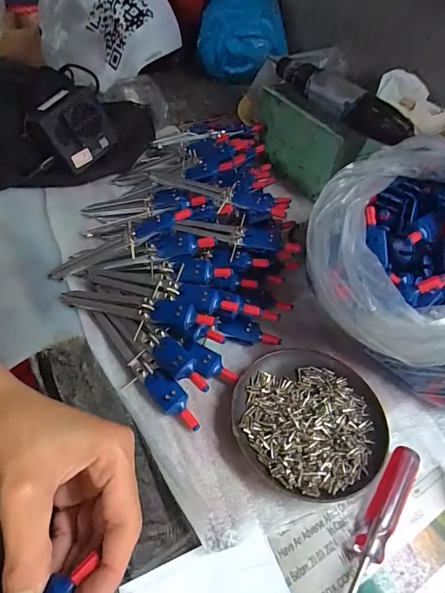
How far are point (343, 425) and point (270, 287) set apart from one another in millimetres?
144

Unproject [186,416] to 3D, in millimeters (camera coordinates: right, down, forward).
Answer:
(-28, 93, 294)

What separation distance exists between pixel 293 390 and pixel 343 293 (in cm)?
9.0

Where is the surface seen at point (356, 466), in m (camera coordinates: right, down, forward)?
(0.097, 0.122, 0.273)

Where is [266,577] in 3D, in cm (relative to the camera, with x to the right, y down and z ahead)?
(2.7, 17.5, 23.7)

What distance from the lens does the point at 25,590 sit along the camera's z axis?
0.17 metres

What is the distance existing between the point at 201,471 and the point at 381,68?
0.55 meters

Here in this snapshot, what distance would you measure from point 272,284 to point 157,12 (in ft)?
1.91

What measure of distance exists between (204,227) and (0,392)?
240mm

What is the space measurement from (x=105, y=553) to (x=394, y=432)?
9.04 inches

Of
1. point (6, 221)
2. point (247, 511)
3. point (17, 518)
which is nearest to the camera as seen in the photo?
point (17, 518)

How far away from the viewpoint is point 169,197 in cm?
41.1

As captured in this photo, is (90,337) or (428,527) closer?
(428,527)

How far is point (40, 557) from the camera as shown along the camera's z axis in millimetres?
181

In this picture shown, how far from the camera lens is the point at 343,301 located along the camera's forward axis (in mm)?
297

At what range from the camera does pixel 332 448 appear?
28.4 cm

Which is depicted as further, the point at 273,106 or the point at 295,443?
the point at 273,106

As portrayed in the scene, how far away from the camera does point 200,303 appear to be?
1.062ft

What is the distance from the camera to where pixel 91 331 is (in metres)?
0.34

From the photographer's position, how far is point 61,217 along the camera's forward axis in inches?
17.69

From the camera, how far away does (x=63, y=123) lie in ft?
1.41

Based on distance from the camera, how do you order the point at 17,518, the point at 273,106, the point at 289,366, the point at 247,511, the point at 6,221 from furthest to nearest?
the point at 273,106 > the point at 6,221 > the point at 289,366 > the point at 247,511 > the point at 17,518
